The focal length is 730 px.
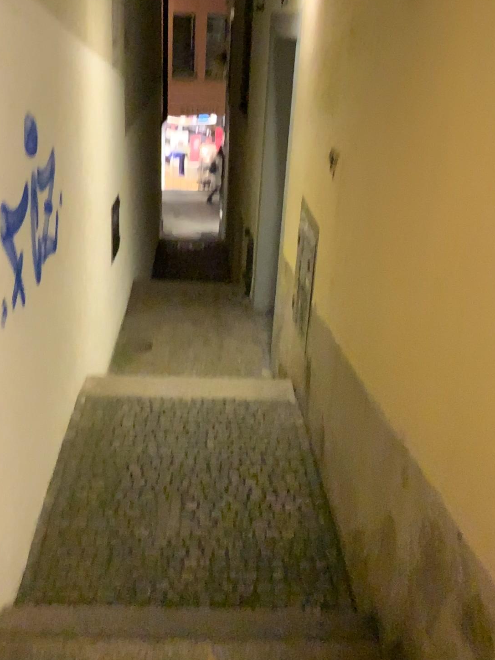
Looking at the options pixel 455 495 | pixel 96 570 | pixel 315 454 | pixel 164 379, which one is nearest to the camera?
pixel 455 495

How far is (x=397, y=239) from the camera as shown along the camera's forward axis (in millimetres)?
2505

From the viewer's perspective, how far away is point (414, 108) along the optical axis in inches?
91.6

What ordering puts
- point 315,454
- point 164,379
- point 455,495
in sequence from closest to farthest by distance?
point 455,495, point 315,454, point 164,379

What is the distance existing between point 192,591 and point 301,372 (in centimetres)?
208

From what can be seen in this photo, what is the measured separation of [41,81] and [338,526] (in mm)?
2278

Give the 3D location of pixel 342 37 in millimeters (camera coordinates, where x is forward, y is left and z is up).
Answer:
(3732, -478, 1476)

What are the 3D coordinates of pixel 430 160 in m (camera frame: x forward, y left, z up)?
(2.13, -0.53, 0.49)

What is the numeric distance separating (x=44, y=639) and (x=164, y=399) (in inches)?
91.2

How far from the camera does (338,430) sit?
131 inches

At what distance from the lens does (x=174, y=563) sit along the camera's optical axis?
293 cm

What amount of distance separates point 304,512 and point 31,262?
1662mm

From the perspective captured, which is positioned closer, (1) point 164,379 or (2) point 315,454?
(2) point 315,454

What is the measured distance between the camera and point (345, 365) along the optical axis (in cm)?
323

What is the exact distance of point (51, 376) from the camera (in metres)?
3.43

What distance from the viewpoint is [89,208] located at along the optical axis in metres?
4.46

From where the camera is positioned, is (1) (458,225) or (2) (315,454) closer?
(1) (458,225)

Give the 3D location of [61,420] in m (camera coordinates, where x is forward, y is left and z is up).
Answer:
(3.92, 1.01, -0.49)

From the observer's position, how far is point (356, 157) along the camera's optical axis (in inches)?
127

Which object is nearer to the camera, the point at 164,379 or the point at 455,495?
the point at 455,495

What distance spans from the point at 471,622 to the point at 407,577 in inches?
19.9

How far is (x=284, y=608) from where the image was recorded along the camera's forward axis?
261cm

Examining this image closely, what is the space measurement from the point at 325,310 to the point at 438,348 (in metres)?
1.85
